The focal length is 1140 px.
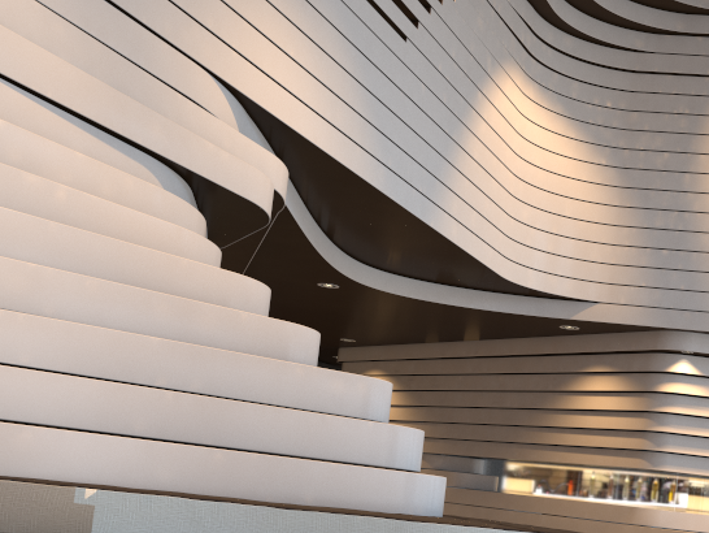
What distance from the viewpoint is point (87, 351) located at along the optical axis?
12.8 feet

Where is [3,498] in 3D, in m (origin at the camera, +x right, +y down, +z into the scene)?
(-1.03, 0.69, 3.40)

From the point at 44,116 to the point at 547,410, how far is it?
799 cm

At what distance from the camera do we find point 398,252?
932cm

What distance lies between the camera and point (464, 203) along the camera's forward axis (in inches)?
348

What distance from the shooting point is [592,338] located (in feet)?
36.2

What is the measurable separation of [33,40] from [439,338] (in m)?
8.55

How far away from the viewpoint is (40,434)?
3.61 meters

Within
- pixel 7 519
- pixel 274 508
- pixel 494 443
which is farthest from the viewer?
pixel 494 443

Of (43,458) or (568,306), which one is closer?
(43,458)

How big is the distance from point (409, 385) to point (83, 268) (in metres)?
9.50

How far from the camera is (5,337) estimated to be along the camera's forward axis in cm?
375

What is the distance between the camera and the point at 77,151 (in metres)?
4.78

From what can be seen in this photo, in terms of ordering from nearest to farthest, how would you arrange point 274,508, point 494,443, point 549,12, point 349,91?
1. point 274,508
2. point 349,91
3. point 549,12
4. point 494,443

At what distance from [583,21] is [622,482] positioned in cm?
449

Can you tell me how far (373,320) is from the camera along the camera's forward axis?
11946 mm

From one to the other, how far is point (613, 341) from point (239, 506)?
7694 mm

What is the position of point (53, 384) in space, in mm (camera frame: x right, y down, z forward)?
(-971, 385, 3768)

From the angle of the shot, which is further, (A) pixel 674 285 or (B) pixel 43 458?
(A) pixel 674 285

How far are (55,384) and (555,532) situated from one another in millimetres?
1846

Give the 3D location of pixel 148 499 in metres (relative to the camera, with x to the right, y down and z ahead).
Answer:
(-0.64, 0.72, 3.54)

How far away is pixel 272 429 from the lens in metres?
4.16

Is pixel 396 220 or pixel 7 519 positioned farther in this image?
pixel 396 220
